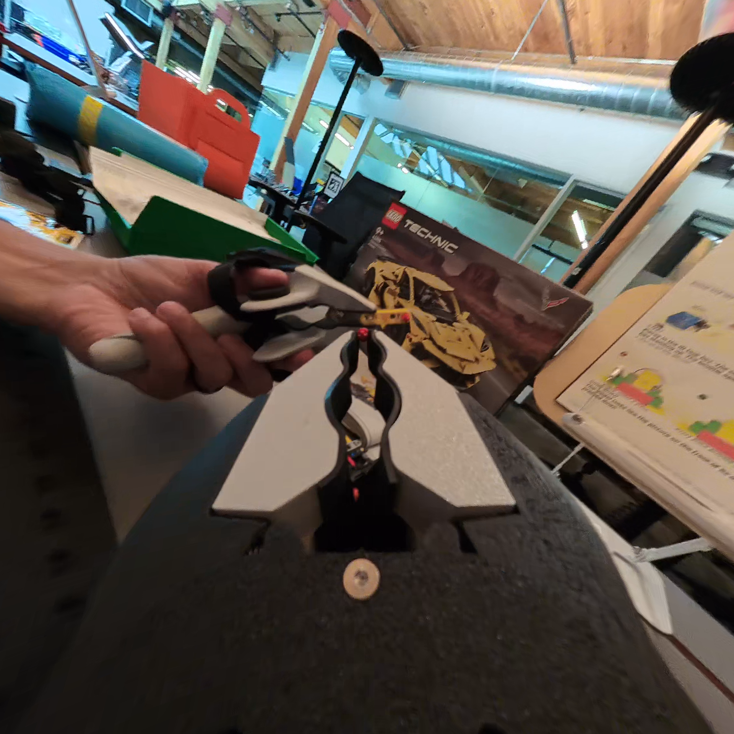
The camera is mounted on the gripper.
* **deeper object, point <416, 412> vs point <181, 162>:** point <181, 162>
* **deeper object, point <327, 549> vs point <362, 331>:** point <327, 549>
* **deeper object, point <564, 456> vs point <221, 558>:** point <564, 456>
* **sensor-to-point <619, 369> distance (mm):** 395
* **range point <362, 331> to point <564, 456> (mm):** 3544
